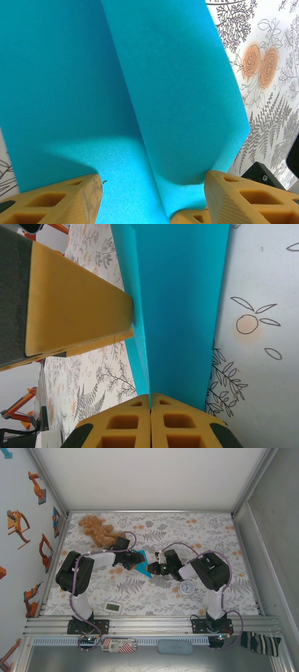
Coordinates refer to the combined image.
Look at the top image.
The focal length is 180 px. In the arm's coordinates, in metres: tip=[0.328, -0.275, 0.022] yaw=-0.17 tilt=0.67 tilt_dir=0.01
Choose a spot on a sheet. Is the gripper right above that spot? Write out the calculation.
Sheet: at (164, 93)
Spot straight below the gripper: (138, 170)
Offset right in the picture ≈ 0.008 m
Offset up in the picture ≈ 0.044 m
Picture right, in the arm's axes = (cos(yaw), sin(yaw)) = (cos(-0.17), sin(-0.17)) = (0.986, -0.169)
Picture up, in the arm's axes = (-sin(yaw), cos(yaw)) = (0.169, 0.986)
Move = offset right · picture right + offset up · picture up = 0.008 · (0.986, -0.169) + 0.044 · (0.169, 0.986) = (0.015, 0.042) m
Goal = tip + move = (0.328, -0.275) + (0.015, 0.042) = (0.343, -0.233) m
Length of the move = √(0.015² + 0.042²) = 0.045 m
Lined up (within 0.02 m)? 0.045 ≥ 0.02, so no
